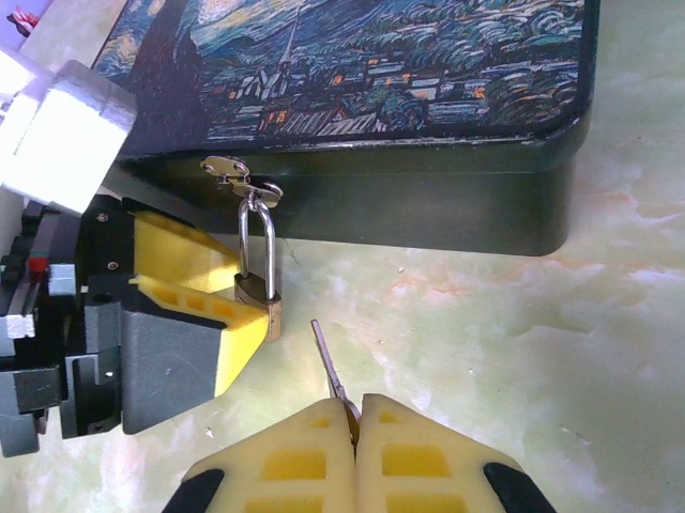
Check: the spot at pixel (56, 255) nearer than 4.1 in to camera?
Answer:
No.
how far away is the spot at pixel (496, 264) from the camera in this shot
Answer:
18.3 cm.
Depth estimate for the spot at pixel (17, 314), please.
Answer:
12.6 cm.
